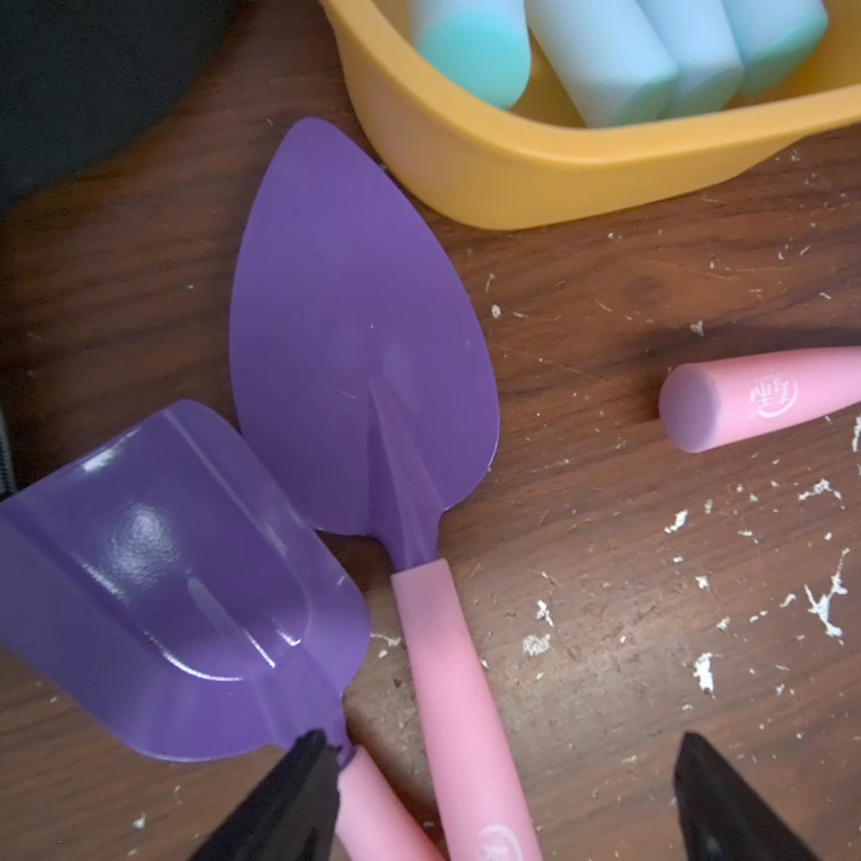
Along the approach direction, how far is the pointed purple trowel located at [359, 336] past the fingertips (cm)? A rough figure will do. Answer in JSON. Answer: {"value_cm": 7}
Report the horizontal and vertical correction that brings the gripper in line with the square purple scoop located at [158, 582]. In cm, please. A rough figure will do. Answer in JSON. Use signs: + is right and up. Answer: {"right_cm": -9, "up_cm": 1}
how to center the jaws on the pointed purple trowel located at [359, 336]? left or right, up or down, how much
In cm, please. A rough figure will do. Answer in JSON. Use signs: + is right and up. Answer: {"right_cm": -4, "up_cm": 6}
if the hand moves 1 centimetre straight ahead, does it still fall short of the square purple scoop located at [158, 582]
Answer in JSON. Answer: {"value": true}
